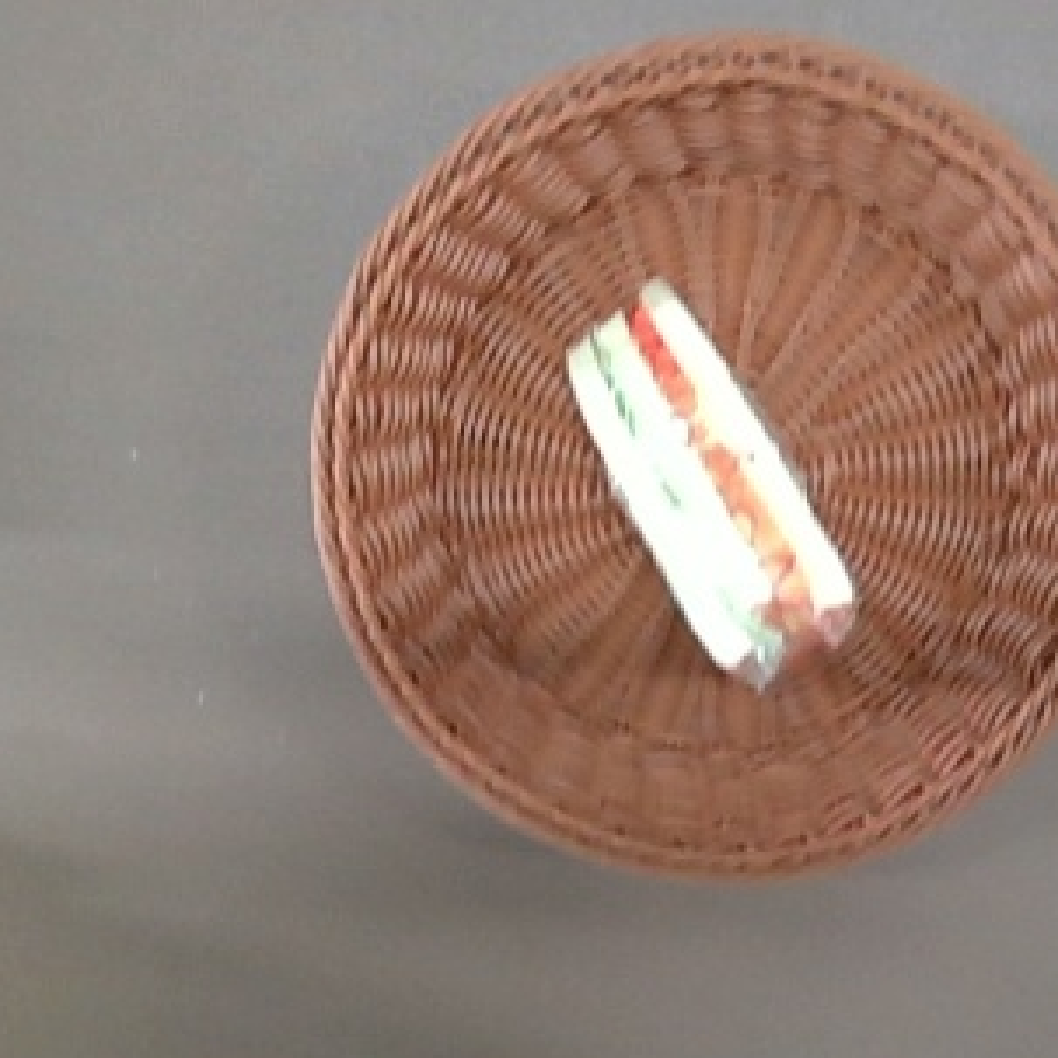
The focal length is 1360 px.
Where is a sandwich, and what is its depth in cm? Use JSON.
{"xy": [710, 490], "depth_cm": 44.0}
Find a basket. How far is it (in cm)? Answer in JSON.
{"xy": [455, 319], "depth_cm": 49.7}
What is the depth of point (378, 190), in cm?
50.6
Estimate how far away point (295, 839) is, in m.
0.573
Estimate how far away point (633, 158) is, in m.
0.477
